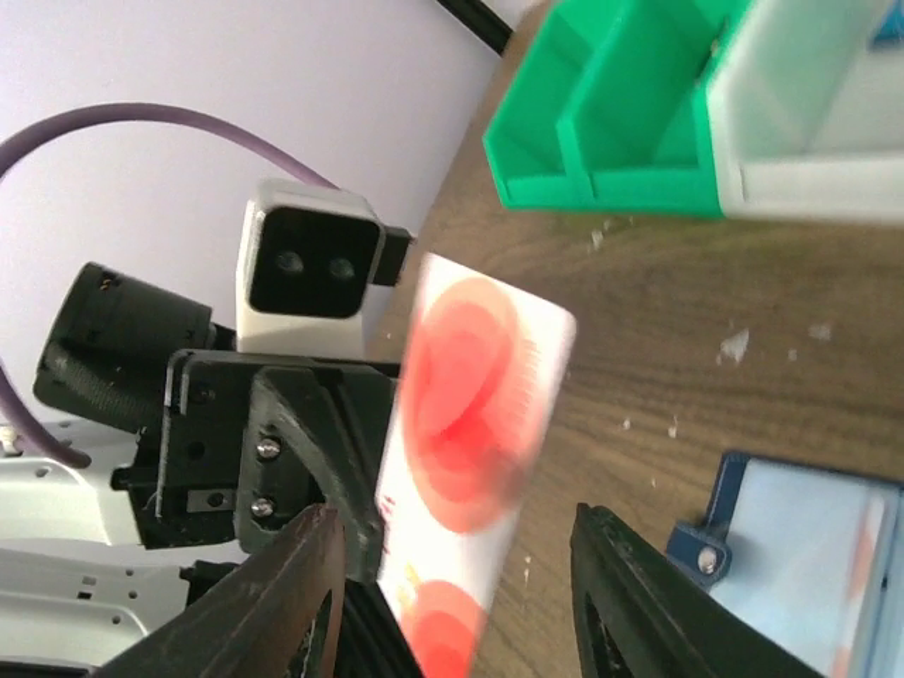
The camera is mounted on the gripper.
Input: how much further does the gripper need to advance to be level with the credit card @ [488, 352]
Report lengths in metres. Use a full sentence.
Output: Only counting the approach direction, the credit card @ [488, 352] is forward of the fingertip plane by 0.032m.
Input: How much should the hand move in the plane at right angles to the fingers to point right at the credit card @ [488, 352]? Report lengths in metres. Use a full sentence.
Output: Lining the jaws up with the credit card @ [488, 352] requires a translation of 0.006m to the right and 0.020m up.
